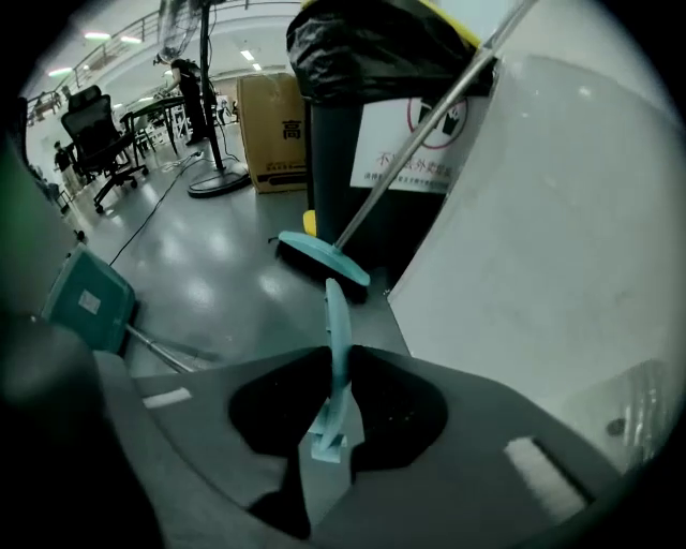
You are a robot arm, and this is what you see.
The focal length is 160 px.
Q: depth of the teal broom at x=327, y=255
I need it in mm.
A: 354 millimeters from the camera.
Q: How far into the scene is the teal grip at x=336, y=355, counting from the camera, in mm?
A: I'd say 98 millimeters.
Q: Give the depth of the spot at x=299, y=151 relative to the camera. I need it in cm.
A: Roughly 55.8 centimeters.
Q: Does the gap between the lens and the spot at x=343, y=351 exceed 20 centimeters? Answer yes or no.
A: no
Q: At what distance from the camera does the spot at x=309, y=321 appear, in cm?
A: That's 36.5 centimeters.
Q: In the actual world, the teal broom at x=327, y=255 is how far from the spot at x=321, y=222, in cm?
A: Just about 7.4 centimeters.
